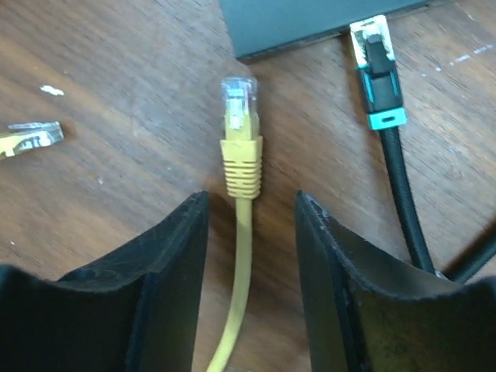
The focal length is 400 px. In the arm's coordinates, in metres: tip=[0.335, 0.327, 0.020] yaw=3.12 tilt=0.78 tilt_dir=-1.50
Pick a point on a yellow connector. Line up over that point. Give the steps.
Yellow connector: at (28, 136)
Spot straight below the gripper: (249, 200)
Offset right in the image ~ -0.085 m
Offset up in the image ~ 0.023 m
Image right, in the arm's axes = (cos(yaw), sin(yaw)) = (cos(3.12), sin(3.12)) = (-1.000, 0.022)
Image up, in the arm's axes = (-sin(yaw), cos(yaw)) = (-0.022, -1.000)
Move = offset right * image right + offset up * image up = -0.085 * (-1.000, 0.022) + 0.023 * (-0.022, -1.000) = (0.084, -0.025) m
New position = tip + move = (0.335, 0.327) + (0.084, -0.025) = (0.419, 0.302) m
Distance to move = sqrt(0.084**2 + (-0.025)**2) = 0.088 m
Lined up already (within 0.02 m)? 0.088 >= 0.02, so no
